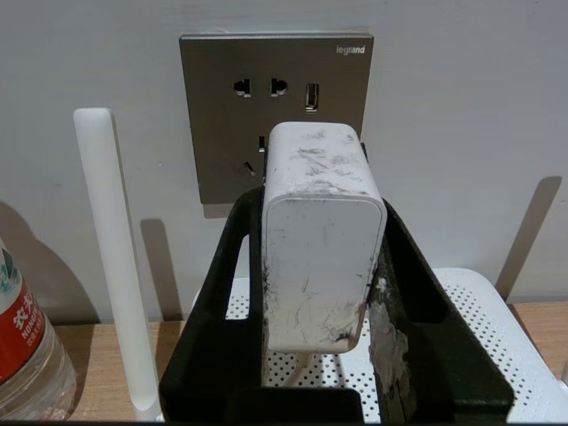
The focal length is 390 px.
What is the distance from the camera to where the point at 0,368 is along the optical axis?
16.7 cm

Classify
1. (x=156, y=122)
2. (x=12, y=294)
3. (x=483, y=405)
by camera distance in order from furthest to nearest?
1. (x=156, y=122)
2. (x=12, y=294)
3. (x=483, y=405)

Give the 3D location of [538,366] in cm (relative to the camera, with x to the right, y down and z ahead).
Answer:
(14.1, 8.5, 21.4)

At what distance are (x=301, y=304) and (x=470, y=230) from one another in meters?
0.196

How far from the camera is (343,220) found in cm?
8.3

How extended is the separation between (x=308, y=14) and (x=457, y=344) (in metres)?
0.154

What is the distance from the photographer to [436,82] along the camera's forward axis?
0.196m

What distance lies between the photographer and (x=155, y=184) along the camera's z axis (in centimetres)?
21.7

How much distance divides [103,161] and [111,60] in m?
0.061

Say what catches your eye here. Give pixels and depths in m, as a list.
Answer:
- grey wall socket (229,118): 0.188 m
- adapter (319,238): 0.085 m
- white router (482,323): 0.235 m

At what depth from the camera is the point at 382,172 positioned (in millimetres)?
224

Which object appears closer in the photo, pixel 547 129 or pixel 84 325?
pixel 547 129

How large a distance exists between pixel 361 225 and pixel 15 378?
0.183m

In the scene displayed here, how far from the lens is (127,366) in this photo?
181 millimetres

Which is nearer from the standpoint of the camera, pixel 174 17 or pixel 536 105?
pixel 174 17

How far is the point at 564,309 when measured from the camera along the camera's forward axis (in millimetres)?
298

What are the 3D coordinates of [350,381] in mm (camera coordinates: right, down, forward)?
(37, 92, 212)

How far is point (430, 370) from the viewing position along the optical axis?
65 mm
